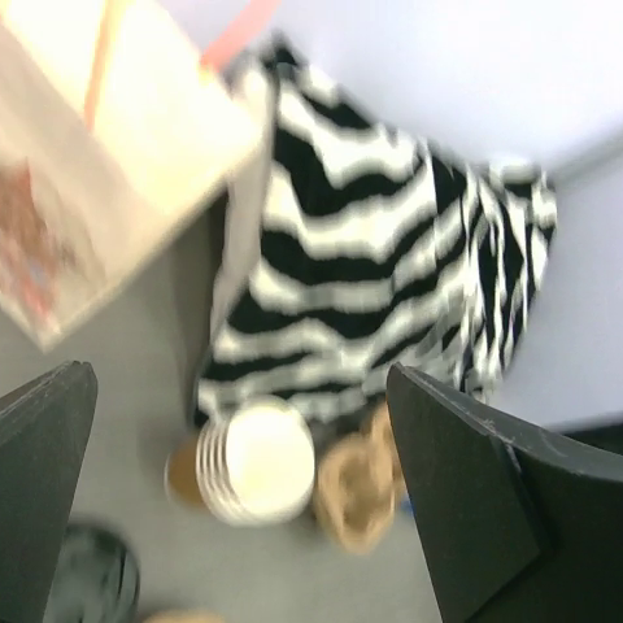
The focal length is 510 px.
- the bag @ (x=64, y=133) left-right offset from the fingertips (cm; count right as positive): -11
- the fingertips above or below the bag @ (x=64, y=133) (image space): below
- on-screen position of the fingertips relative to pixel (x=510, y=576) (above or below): above
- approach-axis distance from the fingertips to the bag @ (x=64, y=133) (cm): 19
